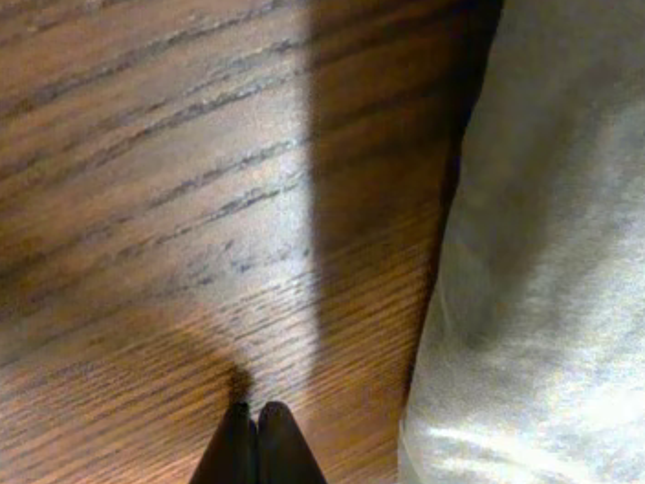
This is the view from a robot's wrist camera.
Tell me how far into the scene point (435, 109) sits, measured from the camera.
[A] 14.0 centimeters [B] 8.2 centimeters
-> B
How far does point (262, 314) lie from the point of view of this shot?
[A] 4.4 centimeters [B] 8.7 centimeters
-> B
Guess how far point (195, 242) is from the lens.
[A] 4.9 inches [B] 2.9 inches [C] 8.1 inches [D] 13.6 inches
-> B
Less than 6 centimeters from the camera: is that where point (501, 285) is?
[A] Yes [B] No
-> B
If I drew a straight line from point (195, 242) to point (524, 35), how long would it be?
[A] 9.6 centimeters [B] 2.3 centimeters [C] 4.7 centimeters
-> C
